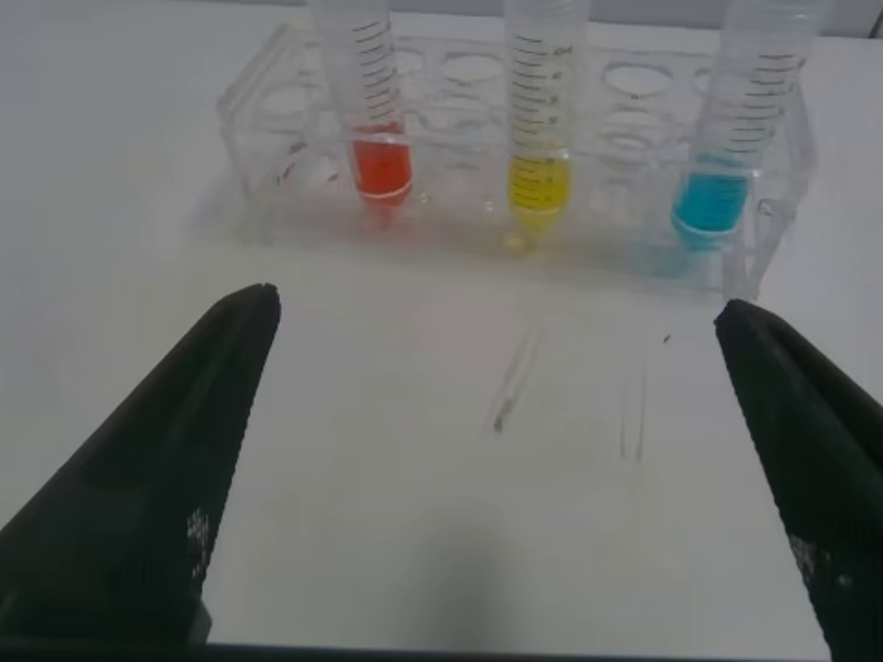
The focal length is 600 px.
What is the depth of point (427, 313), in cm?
27.3
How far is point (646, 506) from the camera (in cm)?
21.2
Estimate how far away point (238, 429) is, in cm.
10.1
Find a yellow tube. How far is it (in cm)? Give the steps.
Pixel: (539, 120)
Edge pixels: (510, 124), (574, 124)
Apparent size = 574 − 510 = 64 px
True size ≈ 2.5 cm
Distance = focal length × true size / apparent size = 600 × 2.5 / 64 = 23.4 cm
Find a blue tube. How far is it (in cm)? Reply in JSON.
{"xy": [731, 138], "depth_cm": 21.8}
